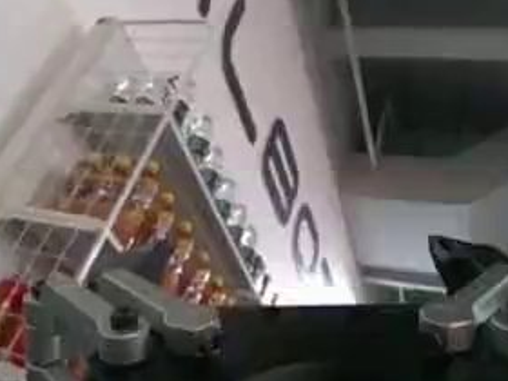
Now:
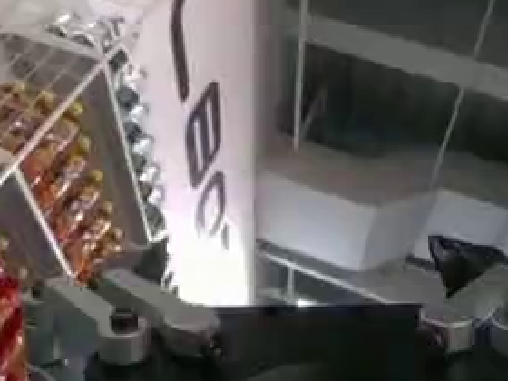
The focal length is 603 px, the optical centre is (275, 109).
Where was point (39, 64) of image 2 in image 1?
[108, 133]
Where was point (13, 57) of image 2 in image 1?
[84, 132]
